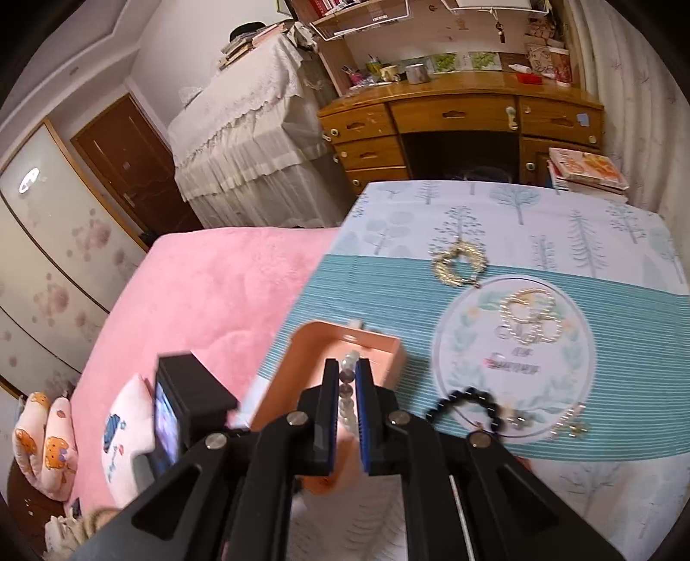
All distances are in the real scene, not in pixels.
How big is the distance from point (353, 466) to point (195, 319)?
2.328 ft

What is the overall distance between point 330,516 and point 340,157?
4.219 feet

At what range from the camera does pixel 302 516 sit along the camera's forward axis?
0.22 m

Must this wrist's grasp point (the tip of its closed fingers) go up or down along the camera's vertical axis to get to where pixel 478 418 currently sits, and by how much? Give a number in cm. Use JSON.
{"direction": "down", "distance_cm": 8.4}

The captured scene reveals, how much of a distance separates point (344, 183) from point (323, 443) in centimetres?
143.6

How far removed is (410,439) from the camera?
2.66 inches

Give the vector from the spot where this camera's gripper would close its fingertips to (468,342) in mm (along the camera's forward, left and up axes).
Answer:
(141, -135, -14)

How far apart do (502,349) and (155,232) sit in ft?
10.72

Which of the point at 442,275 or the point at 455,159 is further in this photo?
the point at 455,159

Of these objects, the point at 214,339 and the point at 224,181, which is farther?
the point at 224,181

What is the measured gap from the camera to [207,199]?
1.73m

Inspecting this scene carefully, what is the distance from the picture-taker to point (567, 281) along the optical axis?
0.25m

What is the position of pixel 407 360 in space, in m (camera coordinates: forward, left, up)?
(0.288, -0.069, -0.071)

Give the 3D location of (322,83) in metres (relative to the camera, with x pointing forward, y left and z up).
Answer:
(0.998, 0.117, 1.071)

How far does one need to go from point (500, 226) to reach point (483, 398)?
10.10 inches

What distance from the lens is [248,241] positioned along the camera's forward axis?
851mm

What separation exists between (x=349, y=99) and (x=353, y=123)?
0.16 meters

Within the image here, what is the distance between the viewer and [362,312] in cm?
35.1

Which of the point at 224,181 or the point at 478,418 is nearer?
the point at 478,418

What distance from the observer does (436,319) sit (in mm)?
303

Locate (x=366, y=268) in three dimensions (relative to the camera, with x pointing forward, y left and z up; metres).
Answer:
(0.396, -0.030, 0.043)

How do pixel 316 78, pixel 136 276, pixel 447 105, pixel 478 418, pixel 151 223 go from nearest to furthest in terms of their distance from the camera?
pixel 478 418, pixel 447 105, pixel 316 78, pixel 136 276, pixel 151 223

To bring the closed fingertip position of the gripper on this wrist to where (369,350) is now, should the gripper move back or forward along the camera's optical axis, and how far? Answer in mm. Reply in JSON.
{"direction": "forward", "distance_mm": 181}

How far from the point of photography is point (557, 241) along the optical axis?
0.934 feet

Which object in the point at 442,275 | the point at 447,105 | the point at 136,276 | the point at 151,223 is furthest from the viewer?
the point at 151,223

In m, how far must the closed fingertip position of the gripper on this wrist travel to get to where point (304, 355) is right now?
0.21

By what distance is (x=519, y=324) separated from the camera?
0.25 meters
